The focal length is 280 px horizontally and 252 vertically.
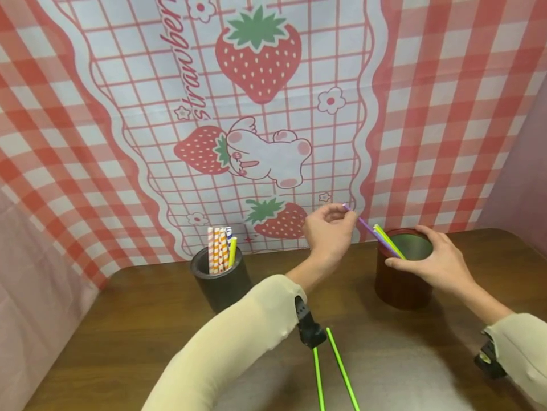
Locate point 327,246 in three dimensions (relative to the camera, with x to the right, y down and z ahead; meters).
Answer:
(0.076, 0.064, 0.395)

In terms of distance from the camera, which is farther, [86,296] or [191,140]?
[86,296]

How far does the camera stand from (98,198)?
585 mm

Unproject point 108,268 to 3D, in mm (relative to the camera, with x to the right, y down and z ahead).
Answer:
(-432, 181, 713)

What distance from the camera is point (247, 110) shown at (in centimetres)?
45.6

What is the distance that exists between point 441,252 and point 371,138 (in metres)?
0.242

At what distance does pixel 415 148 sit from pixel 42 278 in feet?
2.493

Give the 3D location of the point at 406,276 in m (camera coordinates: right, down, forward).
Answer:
(0.250, 0.147, 0.526)

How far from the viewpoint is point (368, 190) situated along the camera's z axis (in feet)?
1.944

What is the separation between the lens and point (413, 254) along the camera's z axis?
50.8 centimetres

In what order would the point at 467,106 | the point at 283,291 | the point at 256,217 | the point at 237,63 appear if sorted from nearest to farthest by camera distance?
1. the point at 283,291
2. the point at 237,63
3. the point at 467,106
4. the point at 256,217

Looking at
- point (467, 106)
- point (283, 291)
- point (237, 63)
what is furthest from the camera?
point (467, 106)

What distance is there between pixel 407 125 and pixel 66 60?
0.564m

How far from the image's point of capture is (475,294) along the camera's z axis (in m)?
0.384

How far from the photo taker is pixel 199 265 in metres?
0.550

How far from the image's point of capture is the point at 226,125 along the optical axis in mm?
477

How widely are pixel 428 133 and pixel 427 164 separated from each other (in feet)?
0.246

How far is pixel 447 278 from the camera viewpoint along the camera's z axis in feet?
1.341

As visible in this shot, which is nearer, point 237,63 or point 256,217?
point 237,63

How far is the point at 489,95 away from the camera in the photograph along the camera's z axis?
477mm

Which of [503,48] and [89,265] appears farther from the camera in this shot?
[89,265]

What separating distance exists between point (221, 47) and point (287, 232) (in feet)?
1.430

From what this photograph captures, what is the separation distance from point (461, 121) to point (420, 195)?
180mm
